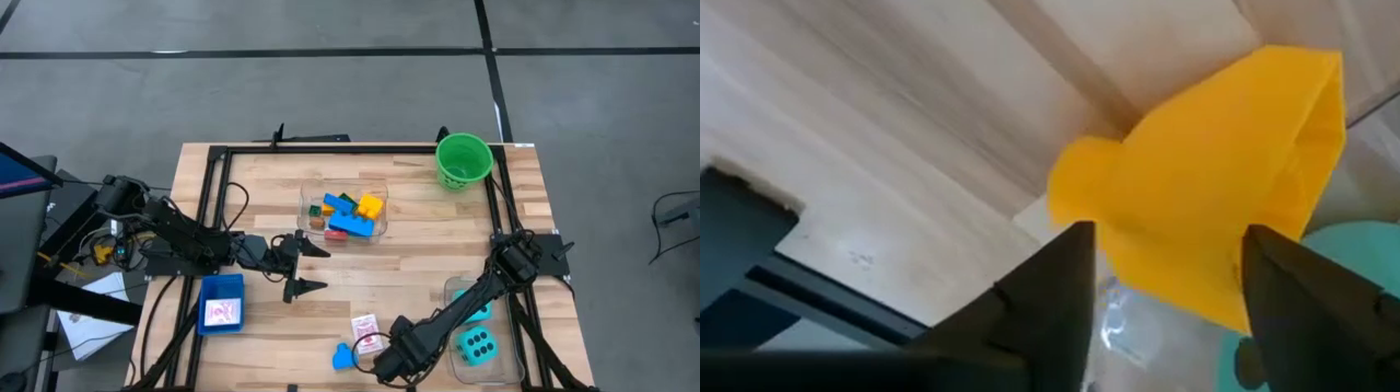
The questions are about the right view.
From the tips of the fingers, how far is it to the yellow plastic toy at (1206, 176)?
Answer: About 0.019 m.
